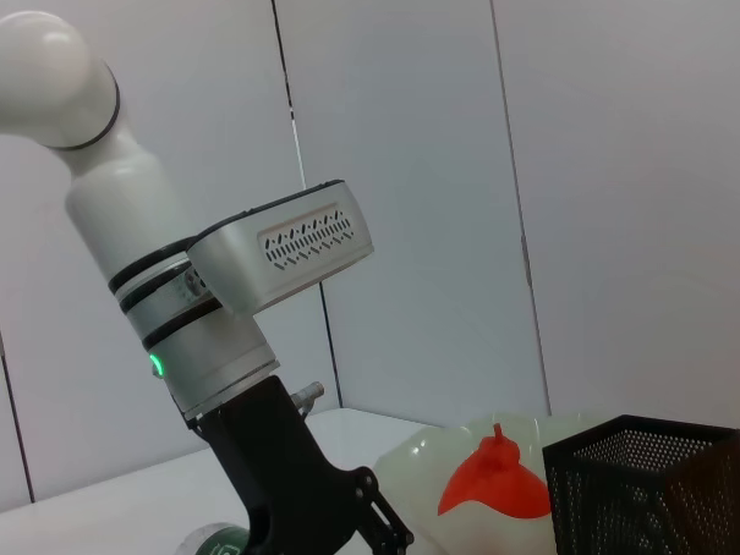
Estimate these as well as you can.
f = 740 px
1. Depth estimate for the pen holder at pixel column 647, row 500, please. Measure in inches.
approx. 13.5 in
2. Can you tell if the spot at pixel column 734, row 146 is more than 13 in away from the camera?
yes
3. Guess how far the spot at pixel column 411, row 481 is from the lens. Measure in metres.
approx. 0.594 m
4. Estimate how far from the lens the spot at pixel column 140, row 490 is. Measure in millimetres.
approx. 812 mm
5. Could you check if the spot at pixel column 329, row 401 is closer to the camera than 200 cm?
yes
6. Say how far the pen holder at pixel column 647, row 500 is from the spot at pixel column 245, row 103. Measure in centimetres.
approx. 78.4 cm
